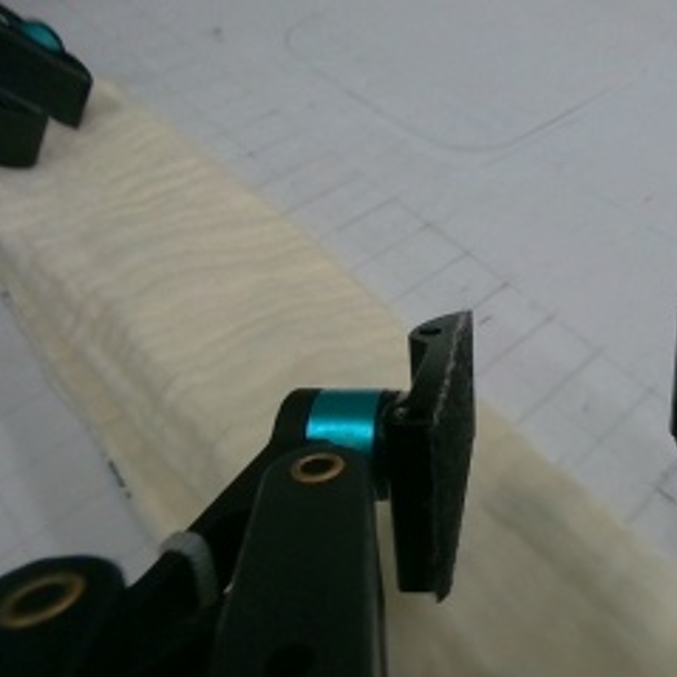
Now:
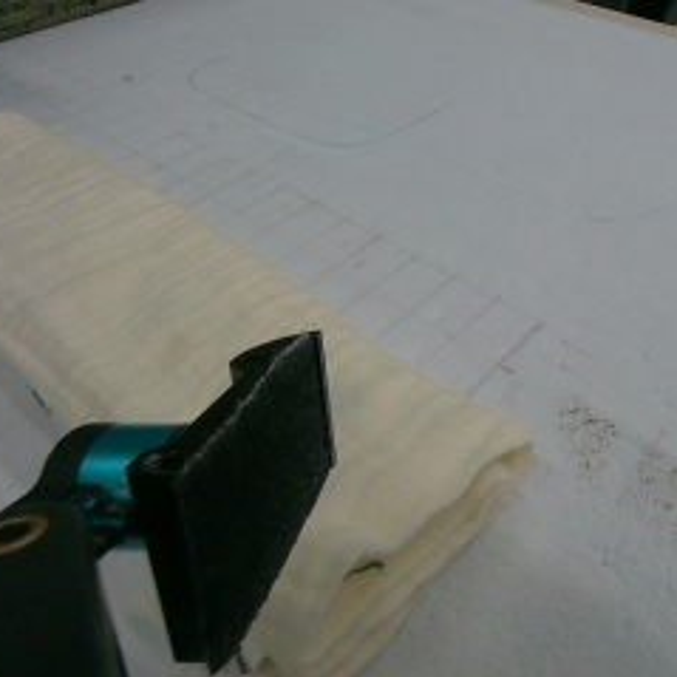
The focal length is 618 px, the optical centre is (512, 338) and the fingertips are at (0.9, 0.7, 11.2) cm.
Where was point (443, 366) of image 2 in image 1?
[594, 479]
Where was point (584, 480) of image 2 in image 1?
out of view
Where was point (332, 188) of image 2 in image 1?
[451, 207]
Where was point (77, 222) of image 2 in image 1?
[177, 217]
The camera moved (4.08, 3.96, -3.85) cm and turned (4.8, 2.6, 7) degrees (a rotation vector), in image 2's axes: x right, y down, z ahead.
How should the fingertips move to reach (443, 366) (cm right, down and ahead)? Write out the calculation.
In image 1: (594, 479)
Lens distortion: small
Corrected for the turn = (594, 479) rotated by (-4.8, -2.6, -7) degrees = (587, 524)
Disparity in y = 524 − 366 = 158 px
Pixels from centre = 524 − 338 = 186 px
Depth = (focal length × move down − pixels from centre × move ahead) / disparity = (618 × 3.96 − 186 × (-3.85)) / 158 = (2447.28 − (-716.1)) / 158 = 3163.38 / 158 = 20.0 cm
Right of the camera = (x − centre x) × depth / focal length = (443 − 512) × 20.0 / 618 = -2.2 cm
Down from the camera = (y − centre y) × depth / focal length = (366 − 338) × 20.0 / 618 = 0.9 cm
Offset = (right, down, depth) − fingertips = (-2.2, 0.9, 20.0) − (0.9, 0.7, 11.2) = (-3.1, 0.2, 8.8) cm
Would closing now pinch that exact spot? no
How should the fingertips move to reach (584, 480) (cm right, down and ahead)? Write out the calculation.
In image 1: out of view, so can't triangulate
Depth ≈ 17.0 cm
Right of the camera = (x − centre x) × depth / focal length = (584 − 512) × 17.0 / 618 = 2.0 cm
Down from the camera = (y − centre y) × depth / focal length = (480 − 338) × 17.0 / 618 = 3.9 cm
Offset = (right, down, depth) − fingertips = (2.0, 3.9, 17.0) − (0.9, 0.7, 11.2) = (1.1, 3.2, 5.8) cm
Would closing now pinch that exact spot? no
